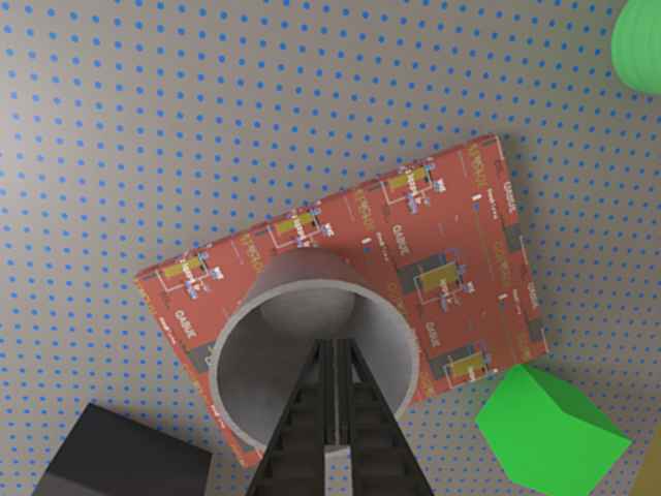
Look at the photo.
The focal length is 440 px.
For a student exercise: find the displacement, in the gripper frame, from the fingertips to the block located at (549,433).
124 mm right, 123 mm down and 72 mm forward

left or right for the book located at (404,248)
Right

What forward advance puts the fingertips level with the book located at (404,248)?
117 mm

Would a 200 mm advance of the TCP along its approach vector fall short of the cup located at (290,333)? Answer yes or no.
No

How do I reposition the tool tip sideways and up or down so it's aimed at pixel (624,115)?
166 mm right and 39 mm up

